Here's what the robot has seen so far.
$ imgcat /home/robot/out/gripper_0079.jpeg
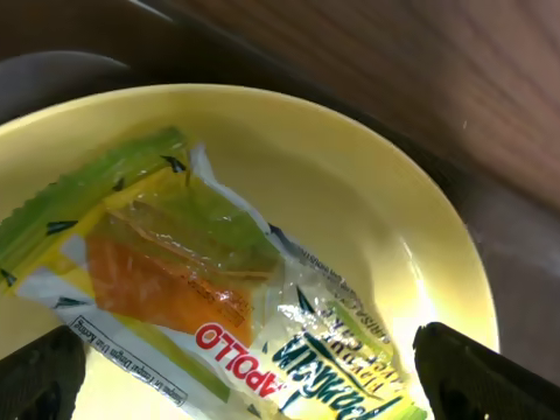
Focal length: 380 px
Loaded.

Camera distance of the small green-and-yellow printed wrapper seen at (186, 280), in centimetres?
9 centimeters.
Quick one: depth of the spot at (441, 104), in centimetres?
13 centimeters.
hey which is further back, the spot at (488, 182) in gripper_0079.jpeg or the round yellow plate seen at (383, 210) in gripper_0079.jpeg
The spot at (488, 182) in gripper_0079.jpeg.
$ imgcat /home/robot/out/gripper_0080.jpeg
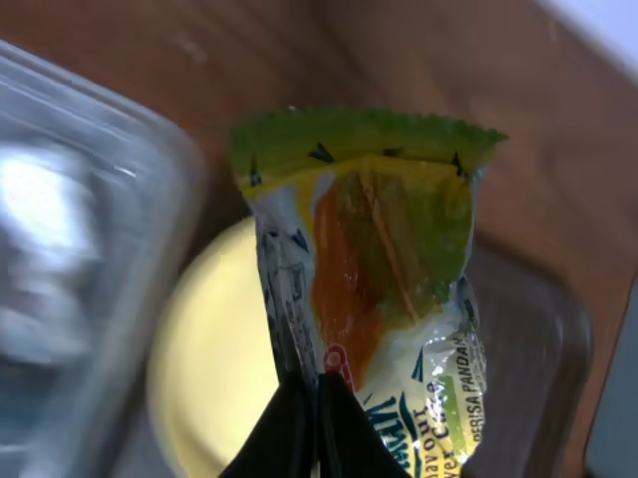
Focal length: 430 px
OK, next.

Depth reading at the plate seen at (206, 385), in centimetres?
23 centimeters.
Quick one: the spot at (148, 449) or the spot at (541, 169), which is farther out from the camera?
The spot at (541, 169).
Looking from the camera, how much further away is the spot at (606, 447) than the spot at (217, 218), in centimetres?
9 centimeters.
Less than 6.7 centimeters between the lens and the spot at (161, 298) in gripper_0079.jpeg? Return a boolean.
False
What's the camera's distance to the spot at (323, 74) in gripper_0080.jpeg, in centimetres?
26 centimeters.
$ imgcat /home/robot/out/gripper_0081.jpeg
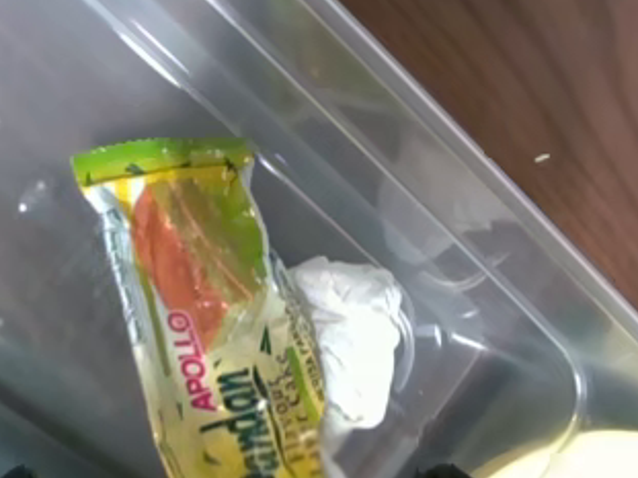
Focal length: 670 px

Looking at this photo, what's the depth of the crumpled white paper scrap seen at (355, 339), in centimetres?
21 centimeters.
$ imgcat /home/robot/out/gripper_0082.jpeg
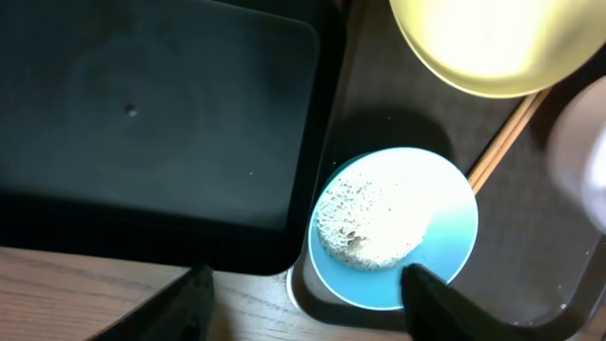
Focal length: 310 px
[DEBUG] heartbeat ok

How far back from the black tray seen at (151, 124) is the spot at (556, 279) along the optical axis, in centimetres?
7 centimeters.
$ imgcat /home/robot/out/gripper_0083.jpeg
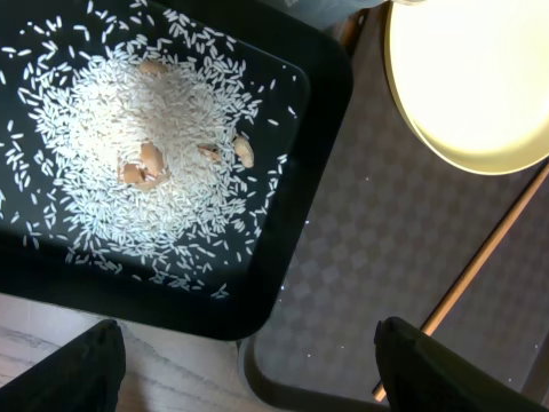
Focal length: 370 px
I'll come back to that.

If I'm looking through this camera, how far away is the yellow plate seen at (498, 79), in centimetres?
29 centimeters.
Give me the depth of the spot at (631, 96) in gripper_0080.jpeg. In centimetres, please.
34 centimeters.
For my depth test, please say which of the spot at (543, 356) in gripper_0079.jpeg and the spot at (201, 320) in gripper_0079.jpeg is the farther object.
The spot at (543, 356) in gripper_0079.jpeg.
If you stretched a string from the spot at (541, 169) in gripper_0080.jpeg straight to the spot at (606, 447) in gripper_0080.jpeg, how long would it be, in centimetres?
22 centimeters.
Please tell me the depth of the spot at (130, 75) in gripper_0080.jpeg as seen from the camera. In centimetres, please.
22 centimeters.
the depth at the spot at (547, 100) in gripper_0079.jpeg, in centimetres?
15 centimeters.
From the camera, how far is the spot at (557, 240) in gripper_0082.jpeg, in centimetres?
28 centimeters.
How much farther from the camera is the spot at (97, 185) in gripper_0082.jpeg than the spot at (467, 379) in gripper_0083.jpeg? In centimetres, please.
17 centimeters.
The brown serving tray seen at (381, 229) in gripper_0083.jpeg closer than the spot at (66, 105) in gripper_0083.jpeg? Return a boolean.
False
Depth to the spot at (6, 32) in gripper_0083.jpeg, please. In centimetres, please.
19 centimeters.
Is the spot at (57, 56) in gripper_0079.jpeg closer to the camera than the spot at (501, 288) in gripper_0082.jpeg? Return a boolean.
True
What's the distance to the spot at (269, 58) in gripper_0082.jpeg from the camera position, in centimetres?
22 centimeters.
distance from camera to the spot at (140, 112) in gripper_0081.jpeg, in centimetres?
21 centimeters.
